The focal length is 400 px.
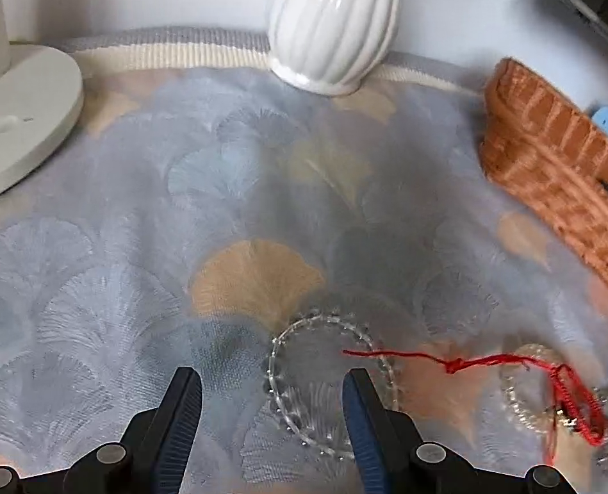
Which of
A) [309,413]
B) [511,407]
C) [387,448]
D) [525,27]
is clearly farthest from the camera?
[525,27]

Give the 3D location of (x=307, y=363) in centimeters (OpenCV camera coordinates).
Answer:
(0.2, 4.5, 15.0)

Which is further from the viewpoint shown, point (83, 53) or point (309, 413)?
point (83, 53)

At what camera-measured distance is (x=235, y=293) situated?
0.523 feet

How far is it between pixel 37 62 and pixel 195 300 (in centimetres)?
20.0

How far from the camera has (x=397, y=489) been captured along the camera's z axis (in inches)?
2.66

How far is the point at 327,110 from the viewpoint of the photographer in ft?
0.868

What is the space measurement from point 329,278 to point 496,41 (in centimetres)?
41.1

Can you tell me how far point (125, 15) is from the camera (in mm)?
260

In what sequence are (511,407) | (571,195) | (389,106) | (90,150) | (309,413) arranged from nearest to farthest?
(309,413)
(511,407)
(90,150)
(571,195)
(389,106)

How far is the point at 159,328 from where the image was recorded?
0.461 feet

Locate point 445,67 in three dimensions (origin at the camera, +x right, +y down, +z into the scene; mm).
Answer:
(158, -198, 385)

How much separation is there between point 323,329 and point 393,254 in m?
0.061

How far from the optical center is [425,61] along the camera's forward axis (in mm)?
370

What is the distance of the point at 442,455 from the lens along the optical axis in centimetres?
7.4

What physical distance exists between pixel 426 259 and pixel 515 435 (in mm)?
103

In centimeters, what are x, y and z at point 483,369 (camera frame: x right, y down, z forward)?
(8.8, 5.8, 17.2)

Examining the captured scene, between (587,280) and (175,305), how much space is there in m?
0.289

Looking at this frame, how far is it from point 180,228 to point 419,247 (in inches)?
4.88

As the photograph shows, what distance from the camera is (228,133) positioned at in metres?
0.219

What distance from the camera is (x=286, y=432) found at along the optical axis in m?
0.131

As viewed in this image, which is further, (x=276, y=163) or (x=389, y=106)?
(x=389, y=106)

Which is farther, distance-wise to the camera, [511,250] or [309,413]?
[511,250]
